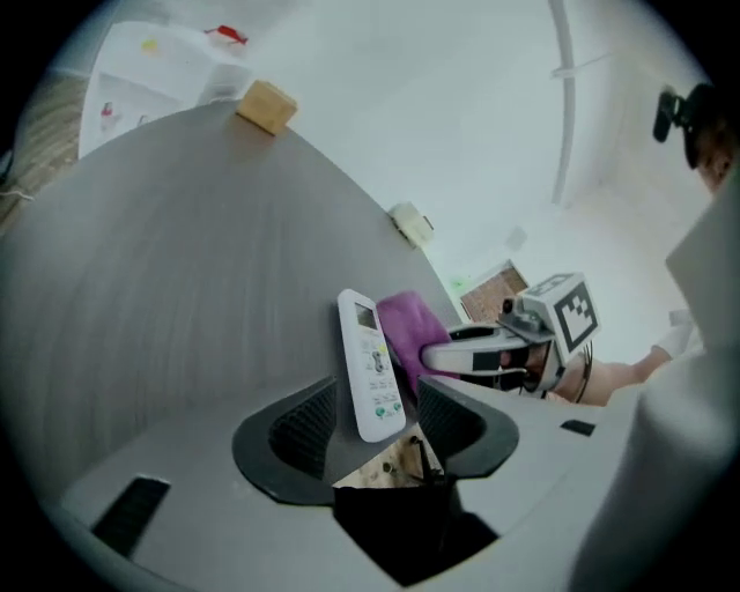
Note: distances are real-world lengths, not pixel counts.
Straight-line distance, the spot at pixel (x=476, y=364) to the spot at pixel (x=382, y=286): 18.7 centimetres.
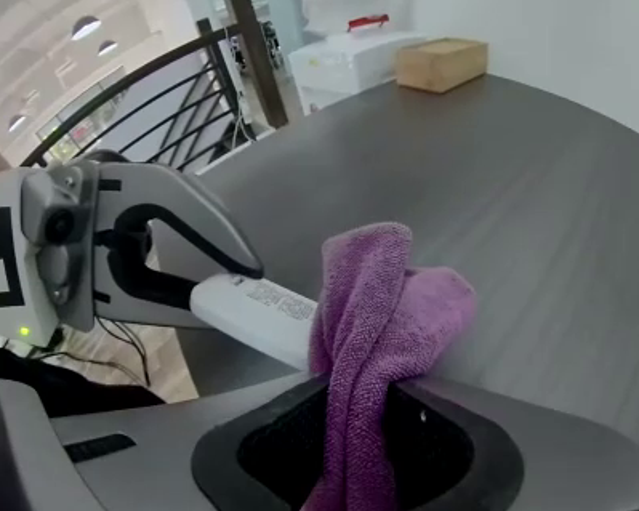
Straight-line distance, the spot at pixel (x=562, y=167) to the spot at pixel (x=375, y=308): 33.9 centimetres.
